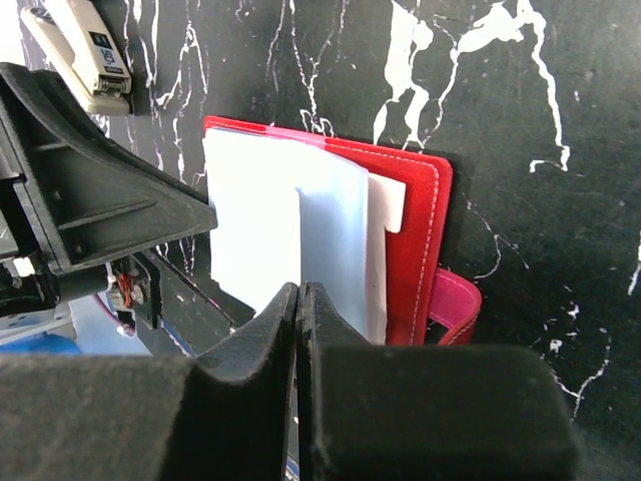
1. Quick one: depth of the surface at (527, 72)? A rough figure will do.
11 cm
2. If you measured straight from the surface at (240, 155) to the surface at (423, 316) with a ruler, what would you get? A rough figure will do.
12 cm
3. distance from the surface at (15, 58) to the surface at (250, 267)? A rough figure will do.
54 cm
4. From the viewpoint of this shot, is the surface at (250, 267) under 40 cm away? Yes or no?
Yes
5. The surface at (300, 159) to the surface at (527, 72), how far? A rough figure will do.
9 cm
